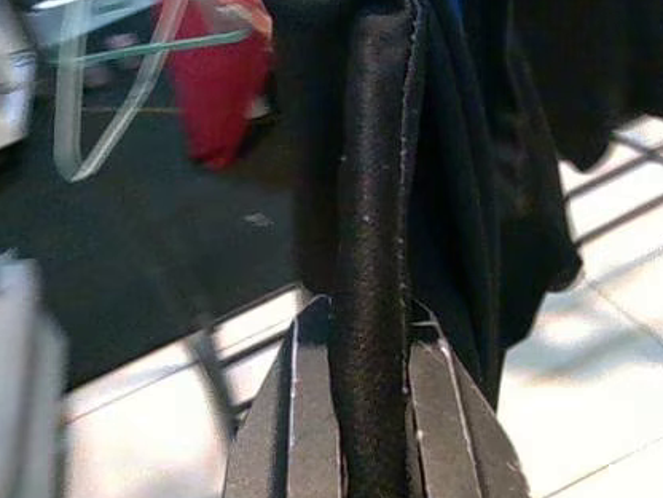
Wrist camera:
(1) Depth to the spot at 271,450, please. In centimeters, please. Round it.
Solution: 7 cm
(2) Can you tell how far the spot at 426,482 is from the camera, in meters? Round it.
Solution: 0.07 m
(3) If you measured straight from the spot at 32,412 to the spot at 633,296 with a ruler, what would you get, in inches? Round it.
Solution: 37 in
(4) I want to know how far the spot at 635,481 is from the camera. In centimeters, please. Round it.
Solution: 87 cm
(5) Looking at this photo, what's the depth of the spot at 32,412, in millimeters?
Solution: 868 mm
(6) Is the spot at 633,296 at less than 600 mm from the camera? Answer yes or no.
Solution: no
